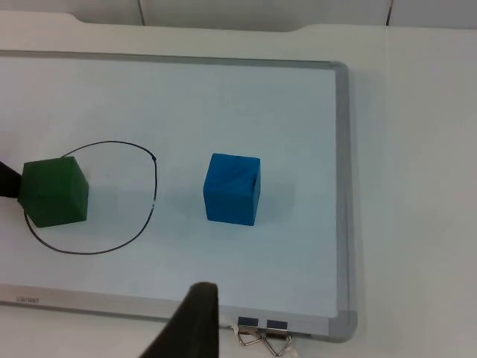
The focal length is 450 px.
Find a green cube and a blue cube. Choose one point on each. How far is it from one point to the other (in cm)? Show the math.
Green cube: at (54, 191), depth: about 43.9 cm
Blue cube: at (232, 189), depth: about 42.7 cm
Difference across the image: about 17.1 cm
Depth difference = 43.9 - 42.7 = 1.2 cm
Total distance = sqrt(difference across the image^2 + depth difference^2) = sqrt(17.1^2 + 1.2^2) = 17.1 cm
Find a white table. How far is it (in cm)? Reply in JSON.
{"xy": [417, 187], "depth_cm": 49.4}
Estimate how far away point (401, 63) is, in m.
0.636
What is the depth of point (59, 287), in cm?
43.2
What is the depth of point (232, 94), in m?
0.599
